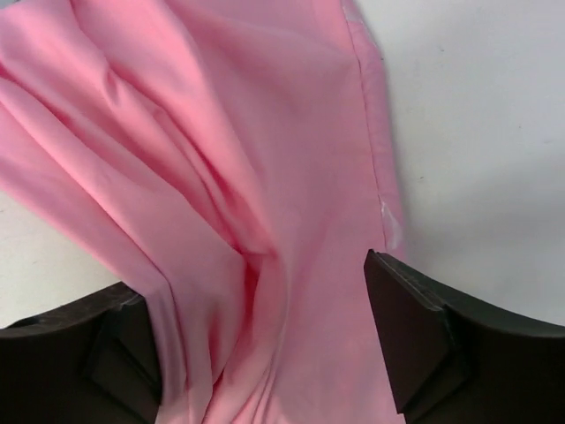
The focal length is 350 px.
[INFO] forward reach from the gripper tips to the pink cloth at column 266, row 177 (m): 0.08
